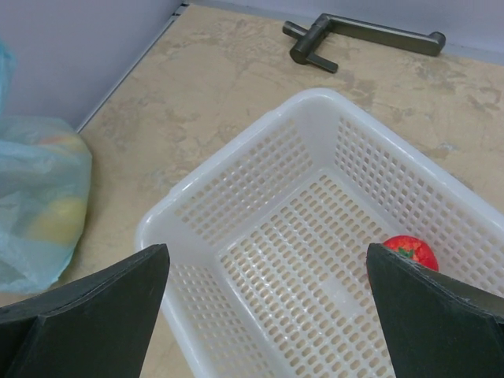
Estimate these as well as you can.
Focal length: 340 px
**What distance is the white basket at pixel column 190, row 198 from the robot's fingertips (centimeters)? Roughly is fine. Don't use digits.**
twenty-three centimetres

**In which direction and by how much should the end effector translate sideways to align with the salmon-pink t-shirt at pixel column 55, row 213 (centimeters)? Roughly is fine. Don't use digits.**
can't see any salmon-pink t-shirt

